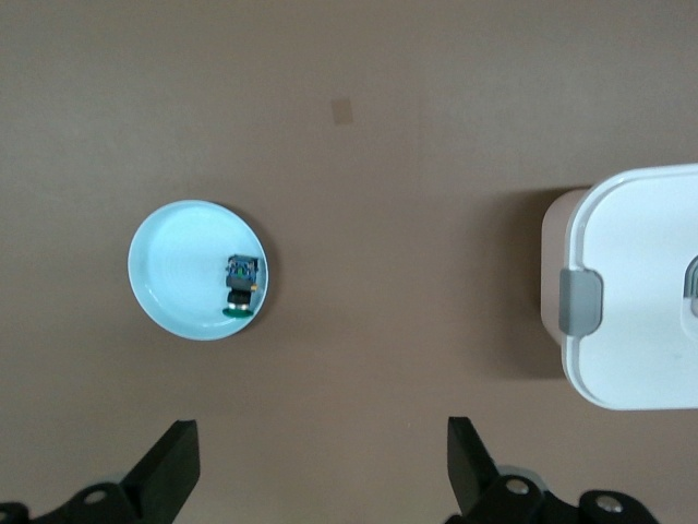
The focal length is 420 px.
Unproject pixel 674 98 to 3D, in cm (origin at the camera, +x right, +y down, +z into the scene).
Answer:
(38.2, -19.9, 49.7)

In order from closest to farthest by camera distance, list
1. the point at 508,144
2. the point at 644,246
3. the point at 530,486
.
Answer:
the point at 530,486 → the point at 644,246 → the point at 508,144

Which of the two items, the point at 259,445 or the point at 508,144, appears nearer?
the point at 508,144

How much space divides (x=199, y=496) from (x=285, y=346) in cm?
28.3

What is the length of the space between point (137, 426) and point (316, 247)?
380mm

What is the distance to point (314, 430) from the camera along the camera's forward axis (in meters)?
0.61

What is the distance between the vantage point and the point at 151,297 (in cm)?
56.9

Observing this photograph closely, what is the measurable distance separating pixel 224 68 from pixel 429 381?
1.586 ft

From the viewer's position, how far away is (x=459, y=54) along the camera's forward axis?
497 millimetres

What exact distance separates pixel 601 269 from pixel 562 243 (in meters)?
0.04

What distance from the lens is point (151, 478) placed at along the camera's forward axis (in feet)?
0.38

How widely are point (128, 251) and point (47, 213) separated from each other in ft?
0.38

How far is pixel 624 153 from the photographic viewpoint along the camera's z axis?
1.678ft

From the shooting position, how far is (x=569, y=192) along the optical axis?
502 millimetres

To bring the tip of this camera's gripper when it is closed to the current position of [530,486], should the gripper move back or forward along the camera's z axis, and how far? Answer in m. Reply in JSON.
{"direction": "back", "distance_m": 0.062}

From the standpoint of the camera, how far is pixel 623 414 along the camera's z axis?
1.895ft

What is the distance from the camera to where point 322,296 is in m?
0.56

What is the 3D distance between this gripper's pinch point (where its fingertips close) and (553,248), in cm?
37.5

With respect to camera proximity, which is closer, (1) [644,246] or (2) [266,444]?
(1) [644,246]

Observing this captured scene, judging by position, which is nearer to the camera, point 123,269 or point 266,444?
point 123,269

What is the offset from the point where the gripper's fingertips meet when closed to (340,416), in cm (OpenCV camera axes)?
(-0.6, 15.1, 43.6)

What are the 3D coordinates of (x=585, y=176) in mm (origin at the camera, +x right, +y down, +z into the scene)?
(288, -112, 519)

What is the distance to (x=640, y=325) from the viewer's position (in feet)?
1.29

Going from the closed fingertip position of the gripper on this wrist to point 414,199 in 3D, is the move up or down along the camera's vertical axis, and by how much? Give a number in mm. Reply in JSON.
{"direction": "up", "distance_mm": 147}

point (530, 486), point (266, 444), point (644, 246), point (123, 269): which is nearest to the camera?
point (530, 486)

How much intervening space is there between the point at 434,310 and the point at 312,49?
35.9 centimetres

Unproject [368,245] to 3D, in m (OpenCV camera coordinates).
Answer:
(0.020, -0.028, 0.548)
